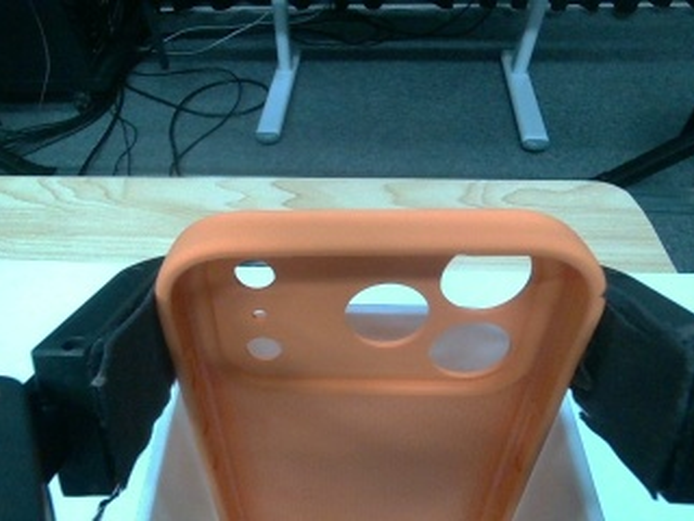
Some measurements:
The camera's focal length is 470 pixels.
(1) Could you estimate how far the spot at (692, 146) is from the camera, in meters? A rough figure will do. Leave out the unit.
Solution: 1.04
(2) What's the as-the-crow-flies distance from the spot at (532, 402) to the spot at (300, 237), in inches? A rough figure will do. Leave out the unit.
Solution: 2
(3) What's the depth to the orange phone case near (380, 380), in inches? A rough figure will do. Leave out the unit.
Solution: 4
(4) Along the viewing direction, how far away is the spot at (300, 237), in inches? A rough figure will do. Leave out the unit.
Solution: 3
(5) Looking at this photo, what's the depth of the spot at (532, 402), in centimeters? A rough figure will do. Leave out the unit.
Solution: 9
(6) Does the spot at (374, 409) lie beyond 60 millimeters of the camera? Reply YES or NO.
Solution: YES.
